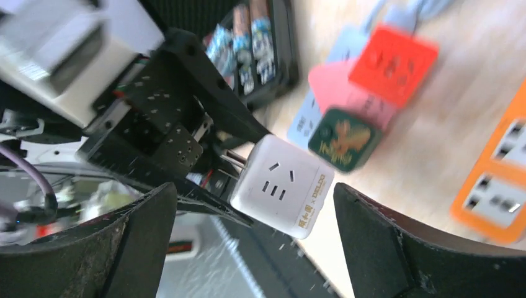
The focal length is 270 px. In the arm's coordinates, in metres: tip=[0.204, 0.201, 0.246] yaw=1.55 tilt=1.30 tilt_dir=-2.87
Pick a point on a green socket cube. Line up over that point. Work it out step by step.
Green socket cube: pixel (345, 138)
Where the gripper would land: (315, 197)
Error right in the picture ≈ -0.015 m, after correcting for the viewing angle (in raw pixels, the point is right of the landing spot)
Error up in the picture ≈ 0.070 m
Picture right, in the arm's axes = (cos(yaw), sin(yaw)) = (cos(1.55), sin(1.55)) = (0.021, 1.000)
Picture up, in the arm's axes = (-sin(yaw), cos(yaw)) = (-1.000, 0.021)
Move = error right × picture right + error up × picture up = -0.015 × (0.021, 1.000) + 0.070 × (-1.000, 0.021) = (-0.070, -0.014) m
Target = tip + move = (0.204, 0.201) + (-0.070, -0.014) = (0.134, 0.187) m
Distance to move = √((-0.070)² + (-0.014)²) = 0.071 m
Lined up already (within 0.02 m)? 0.071 ≥ 0.02, so no
